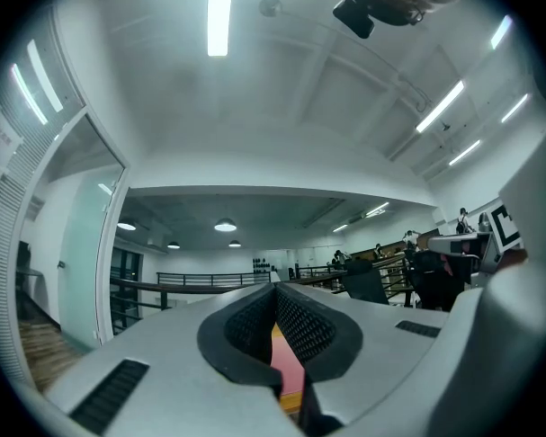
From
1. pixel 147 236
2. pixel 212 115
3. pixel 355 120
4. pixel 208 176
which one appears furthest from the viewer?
pixel 147 236

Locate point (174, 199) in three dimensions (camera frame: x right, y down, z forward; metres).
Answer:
(-2.840, -0.557, 3.430)

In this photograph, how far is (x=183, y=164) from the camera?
1.614 m

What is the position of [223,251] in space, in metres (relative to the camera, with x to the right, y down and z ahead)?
(-2.212, 1.475, 5.810)

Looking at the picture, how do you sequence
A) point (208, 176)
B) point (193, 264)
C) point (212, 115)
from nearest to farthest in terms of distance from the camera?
1. point (208, 176)
2. point (212, 115)
3. point (193, 264)

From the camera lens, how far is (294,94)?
6.110ft

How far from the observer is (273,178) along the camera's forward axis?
1817mm

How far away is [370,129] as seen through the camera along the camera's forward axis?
7.958ft

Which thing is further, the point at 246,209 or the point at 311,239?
the point at 311,239

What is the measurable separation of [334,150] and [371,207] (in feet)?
12.529

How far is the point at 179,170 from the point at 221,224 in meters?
1.595

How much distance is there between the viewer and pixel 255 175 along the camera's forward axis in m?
1.773

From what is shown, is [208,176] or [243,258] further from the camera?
[243,258]

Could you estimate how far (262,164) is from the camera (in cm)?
186.0

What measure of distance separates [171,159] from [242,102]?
1.511 metres

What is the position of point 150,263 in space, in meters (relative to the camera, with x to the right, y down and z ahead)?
(-5.229, 1.924, 4.515)

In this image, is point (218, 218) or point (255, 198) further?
point (218, 218)

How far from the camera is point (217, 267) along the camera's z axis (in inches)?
217.03

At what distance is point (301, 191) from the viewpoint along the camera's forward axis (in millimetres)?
1911

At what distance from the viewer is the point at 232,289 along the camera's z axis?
1289mm

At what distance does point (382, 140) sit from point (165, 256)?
28.937ft

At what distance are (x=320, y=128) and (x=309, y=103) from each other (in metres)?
0.637

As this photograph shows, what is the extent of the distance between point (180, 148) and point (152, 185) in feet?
2.325
